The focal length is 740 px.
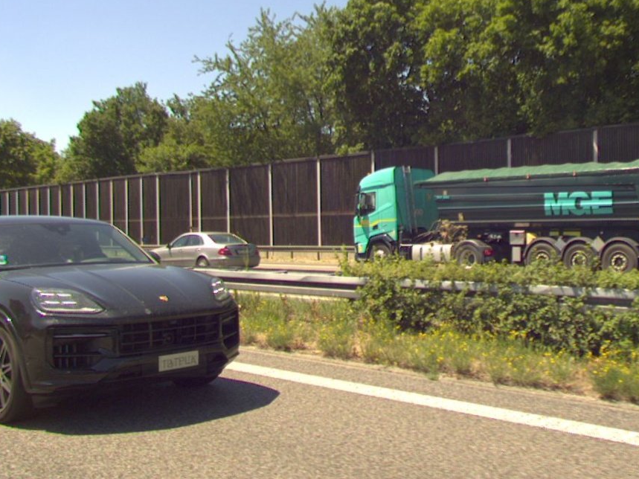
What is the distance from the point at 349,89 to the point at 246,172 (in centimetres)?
1056

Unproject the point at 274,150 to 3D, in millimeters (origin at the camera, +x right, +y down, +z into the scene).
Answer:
(-2502, -4984, 43116)

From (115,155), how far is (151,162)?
4854mm

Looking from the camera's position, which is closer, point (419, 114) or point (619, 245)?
point (619, 245)

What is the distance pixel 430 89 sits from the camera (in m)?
34.2

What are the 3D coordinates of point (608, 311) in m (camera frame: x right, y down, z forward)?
(3.04, 0.74, 7.62)

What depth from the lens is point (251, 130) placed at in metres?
44.8

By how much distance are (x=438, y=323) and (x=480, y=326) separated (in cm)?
66

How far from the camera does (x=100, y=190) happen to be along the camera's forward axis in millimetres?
55235

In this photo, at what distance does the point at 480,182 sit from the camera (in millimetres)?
23125

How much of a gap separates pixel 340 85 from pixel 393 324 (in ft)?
89.0

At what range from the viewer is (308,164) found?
133 feet

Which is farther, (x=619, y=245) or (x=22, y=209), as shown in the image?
(x=22, y=209)

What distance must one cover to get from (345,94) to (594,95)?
11.9 meters

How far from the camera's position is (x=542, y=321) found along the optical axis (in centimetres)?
811

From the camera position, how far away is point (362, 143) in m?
39.1

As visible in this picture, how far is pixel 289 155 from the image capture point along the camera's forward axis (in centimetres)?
4309

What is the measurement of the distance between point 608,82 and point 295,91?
59.1 ft

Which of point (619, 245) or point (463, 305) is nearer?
point (463, 305)

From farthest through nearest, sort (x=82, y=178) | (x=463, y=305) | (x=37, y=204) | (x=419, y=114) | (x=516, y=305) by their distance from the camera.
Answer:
(x=37, y=204), (x=82, y=178), (x=419, y=114), (x=463, y=305), (x=516, y=305)

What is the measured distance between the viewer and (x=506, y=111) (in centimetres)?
3172

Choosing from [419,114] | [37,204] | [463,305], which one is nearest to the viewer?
[463,305]

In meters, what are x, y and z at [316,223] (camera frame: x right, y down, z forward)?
(-0.11, -0.85, 40.27)
